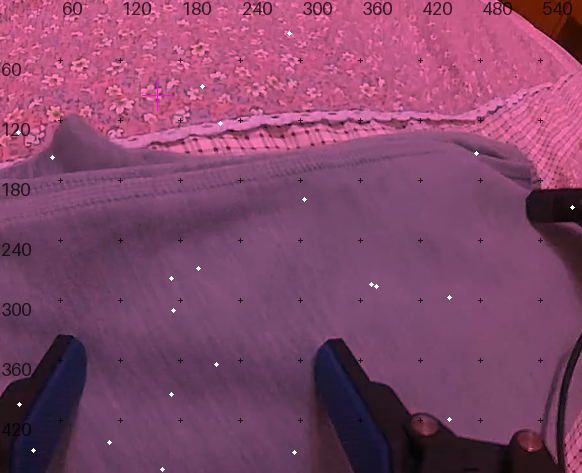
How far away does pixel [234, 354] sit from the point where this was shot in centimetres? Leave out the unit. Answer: 11.0
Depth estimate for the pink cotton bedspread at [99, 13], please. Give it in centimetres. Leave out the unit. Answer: 20.9
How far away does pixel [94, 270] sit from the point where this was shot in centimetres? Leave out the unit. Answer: 10.5
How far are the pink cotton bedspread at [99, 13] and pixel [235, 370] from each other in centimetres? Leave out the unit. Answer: 23.8
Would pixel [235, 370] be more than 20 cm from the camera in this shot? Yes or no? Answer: no
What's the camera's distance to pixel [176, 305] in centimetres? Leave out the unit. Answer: 11.0
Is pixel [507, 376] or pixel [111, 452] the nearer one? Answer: pixel [111, 452]
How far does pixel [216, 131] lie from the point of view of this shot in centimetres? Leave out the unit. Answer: 17.0
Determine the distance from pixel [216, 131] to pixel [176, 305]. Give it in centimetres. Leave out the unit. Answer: 9.0
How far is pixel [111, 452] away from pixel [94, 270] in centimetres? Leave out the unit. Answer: 5.3
